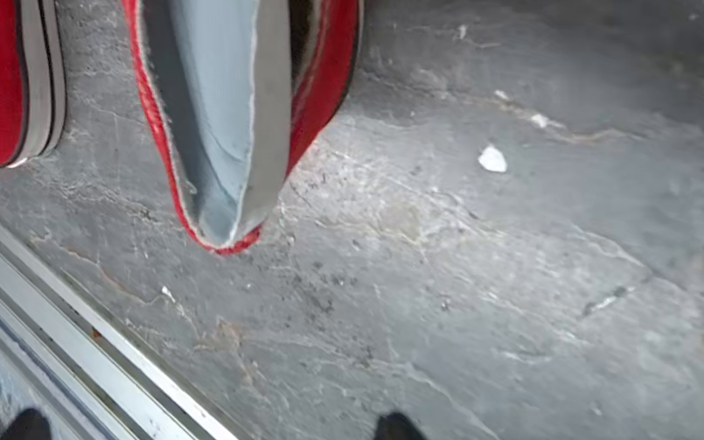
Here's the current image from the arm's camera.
the point at <609, 158> camera depth: 18.1 cm
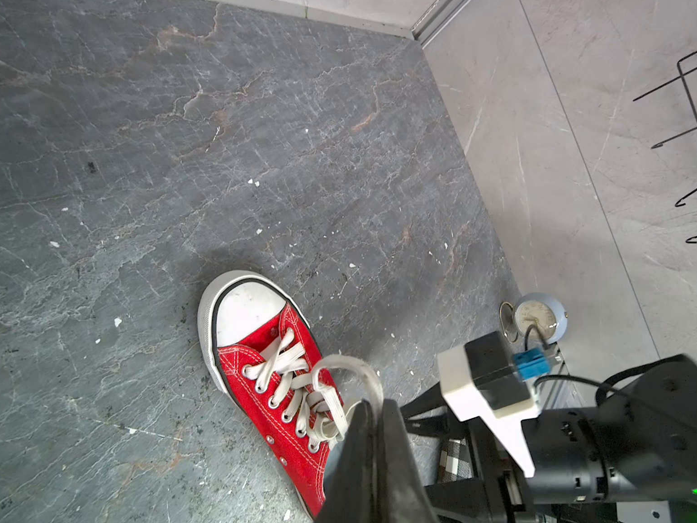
the point at <132, 45> camera depth: 30.7 cm
